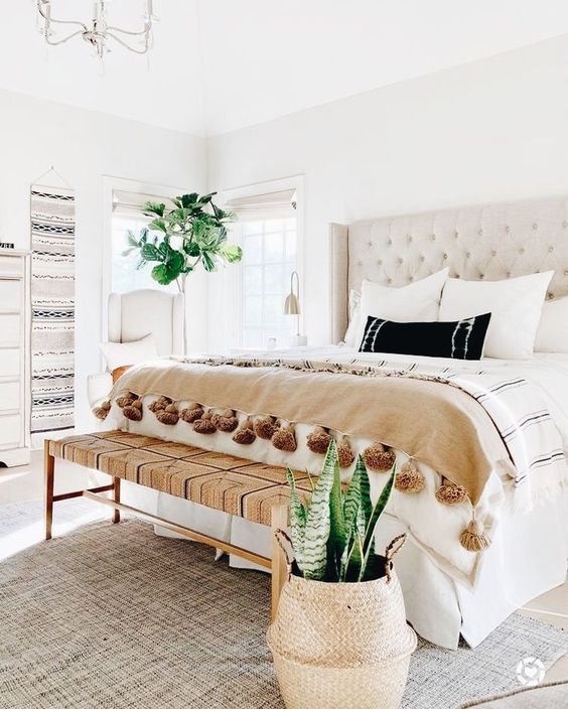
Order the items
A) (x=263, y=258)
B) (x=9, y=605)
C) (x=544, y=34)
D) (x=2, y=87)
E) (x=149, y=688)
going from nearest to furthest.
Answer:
(x=149, y=688) < (x=9, y=605) < (x=544, y=34) < (x=2, y=87) < (x=263, y=258)

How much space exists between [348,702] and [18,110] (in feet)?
15.3

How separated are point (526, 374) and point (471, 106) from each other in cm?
225

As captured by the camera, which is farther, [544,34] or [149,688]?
[544,34]

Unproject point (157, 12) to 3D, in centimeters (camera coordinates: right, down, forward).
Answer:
(-92, -249, 499)

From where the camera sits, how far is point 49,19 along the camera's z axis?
2.87 meters

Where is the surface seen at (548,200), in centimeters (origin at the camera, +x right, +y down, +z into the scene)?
(148, -86, 384)

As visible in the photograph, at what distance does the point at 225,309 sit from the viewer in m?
6.04

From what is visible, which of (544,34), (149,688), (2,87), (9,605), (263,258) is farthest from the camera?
(263,258)

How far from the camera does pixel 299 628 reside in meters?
1.55

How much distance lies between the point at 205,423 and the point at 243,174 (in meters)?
3.49

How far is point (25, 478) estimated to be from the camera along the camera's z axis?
4.10 meters

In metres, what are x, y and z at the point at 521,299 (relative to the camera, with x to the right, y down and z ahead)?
(1.19, -0.28, 3.45)

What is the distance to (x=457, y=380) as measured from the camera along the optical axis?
2.32m

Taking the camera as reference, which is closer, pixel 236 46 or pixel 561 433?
pixel 561 433

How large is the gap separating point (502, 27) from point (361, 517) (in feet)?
11.5

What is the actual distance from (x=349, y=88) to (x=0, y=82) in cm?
244

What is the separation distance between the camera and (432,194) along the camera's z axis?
4.48m

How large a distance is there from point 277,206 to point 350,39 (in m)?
1.37

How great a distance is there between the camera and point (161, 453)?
2.67 metres

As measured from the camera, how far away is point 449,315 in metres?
3.69

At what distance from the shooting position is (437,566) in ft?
6.62

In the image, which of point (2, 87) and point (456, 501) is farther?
point (2, 87)
